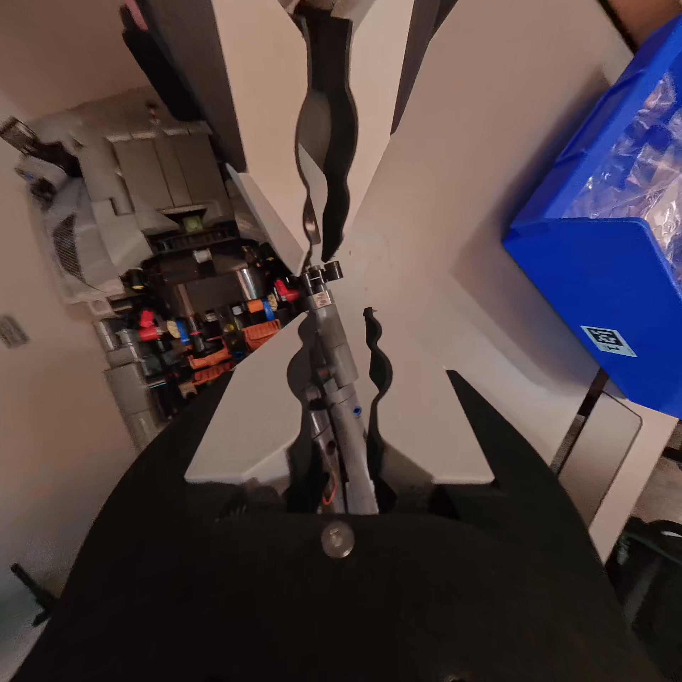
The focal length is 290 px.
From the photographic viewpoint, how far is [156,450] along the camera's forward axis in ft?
0.224

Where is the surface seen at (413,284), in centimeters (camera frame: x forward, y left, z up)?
(23.1, -5.9, 4.6)

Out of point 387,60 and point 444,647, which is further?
point 387,60

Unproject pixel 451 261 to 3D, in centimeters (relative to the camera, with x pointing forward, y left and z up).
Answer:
(23.8, -9.2, 6.6)

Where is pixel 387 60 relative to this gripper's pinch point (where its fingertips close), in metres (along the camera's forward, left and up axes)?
(-0.054, -0.015, 0.081)

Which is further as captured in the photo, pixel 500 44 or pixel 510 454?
pixel 500 44

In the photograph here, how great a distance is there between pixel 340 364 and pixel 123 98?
164mm

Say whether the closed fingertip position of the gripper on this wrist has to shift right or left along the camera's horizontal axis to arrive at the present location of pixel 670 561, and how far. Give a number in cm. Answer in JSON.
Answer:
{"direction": "right", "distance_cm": 86.8}

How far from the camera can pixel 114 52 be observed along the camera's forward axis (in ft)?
0.517

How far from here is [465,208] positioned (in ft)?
0.771

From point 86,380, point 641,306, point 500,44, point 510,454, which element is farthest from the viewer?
point 500,44

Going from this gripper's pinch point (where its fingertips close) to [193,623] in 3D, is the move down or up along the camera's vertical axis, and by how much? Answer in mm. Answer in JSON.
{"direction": "down", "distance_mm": 55}

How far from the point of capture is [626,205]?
25.7cm

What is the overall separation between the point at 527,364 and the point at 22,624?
1.406 ft

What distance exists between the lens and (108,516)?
0.183 feet

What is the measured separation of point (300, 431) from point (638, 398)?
41.1 cm

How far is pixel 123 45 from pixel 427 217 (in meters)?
0.211

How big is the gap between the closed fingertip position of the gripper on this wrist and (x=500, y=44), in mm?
259

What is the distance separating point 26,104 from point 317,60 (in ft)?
0.546

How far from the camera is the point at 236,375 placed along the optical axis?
0.091 m

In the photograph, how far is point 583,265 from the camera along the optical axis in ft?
0.670

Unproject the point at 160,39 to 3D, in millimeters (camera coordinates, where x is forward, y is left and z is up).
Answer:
(67, 42, 71)

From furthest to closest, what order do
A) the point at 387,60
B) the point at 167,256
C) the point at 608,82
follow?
the point at 608,82
the point at 167,256
the point at 387,60

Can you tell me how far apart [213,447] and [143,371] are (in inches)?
4.08

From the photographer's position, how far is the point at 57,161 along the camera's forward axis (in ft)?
0.406

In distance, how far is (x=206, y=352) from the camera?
6.15 inches

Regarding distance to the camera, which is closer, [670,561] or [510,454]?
[510,454]
